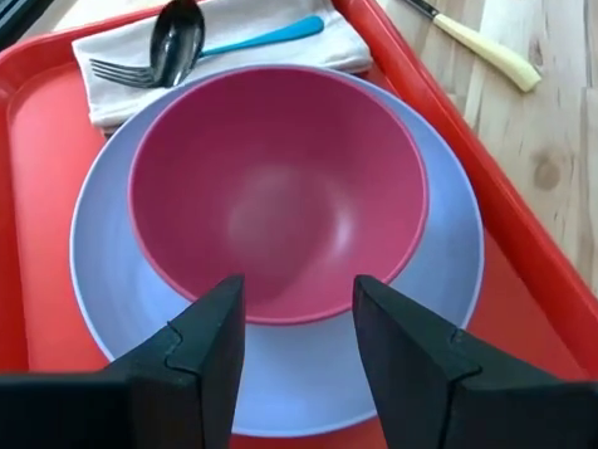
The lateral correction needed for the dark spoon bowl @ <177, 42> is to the left.
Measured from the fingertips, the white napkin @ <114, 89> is 290 mm away.
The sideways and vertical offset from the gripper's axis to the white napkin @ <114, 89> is 135 mm left and 47 mm up.
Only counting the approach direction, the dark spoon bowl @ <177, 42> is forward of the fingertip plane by 276 mm.
